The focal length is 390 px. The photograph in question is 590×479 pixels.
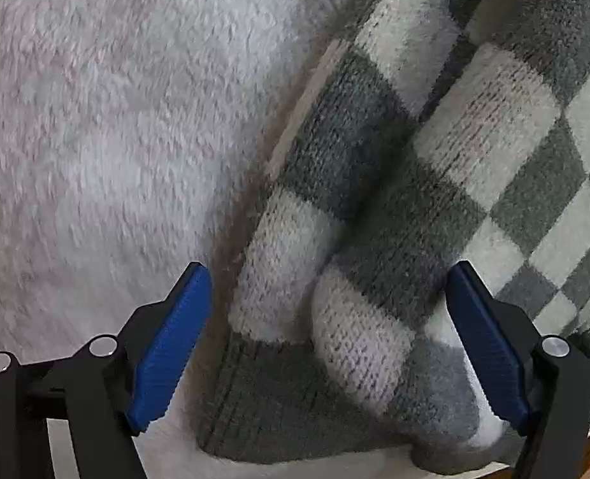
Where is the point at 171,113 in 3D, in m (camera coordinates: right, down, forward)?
(-0.042, -0.040, 0.120)

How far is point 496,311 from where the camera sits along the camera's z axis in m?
0.087

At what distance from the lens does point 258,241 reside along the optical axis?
0.426ft

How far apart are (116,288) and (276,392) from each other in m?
0.077

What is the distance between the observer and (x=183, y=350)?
98 mm

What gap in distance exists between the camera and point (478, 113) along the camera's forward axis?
112 mm

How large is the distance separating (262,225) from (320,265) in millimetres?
26

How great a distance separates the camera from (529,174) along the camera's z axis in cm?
11.8

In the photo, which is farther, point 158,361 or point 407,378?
point 407,378

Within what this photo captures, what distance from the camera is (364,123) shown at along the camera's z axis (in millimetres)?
125

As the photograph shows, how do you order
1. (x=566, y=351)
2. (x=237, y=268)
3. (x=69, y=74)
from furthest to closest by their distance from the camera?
(x=237, y=268) > (x=69, y=74) > (x=566, y=351)

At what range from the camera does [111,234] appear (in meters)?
0.126

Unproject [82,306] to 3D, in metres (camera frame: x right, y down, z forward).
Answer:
(-0.080, 0.029, 0.132)

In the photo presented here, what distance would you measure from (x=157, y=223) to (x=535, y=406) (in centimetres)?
12.2

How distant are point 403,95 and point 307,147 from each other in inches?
1.62

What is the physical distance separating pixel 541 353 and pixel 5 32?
174 mm

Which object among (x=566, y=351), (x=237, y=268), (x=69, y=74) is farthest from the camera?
(x=237, y=268)

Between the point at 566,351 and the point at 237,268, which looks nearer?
the point at 566,351

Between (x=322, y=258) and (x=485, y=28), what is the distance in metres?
0.117

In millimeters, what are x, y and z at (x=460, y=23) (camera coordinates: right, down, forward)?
(67, -85, 129)

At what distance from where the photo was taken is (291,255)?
13.3cm

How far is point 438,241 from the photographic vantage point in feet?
0.385

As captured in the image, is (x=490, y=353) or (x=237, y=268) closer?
(x=490, y=353)
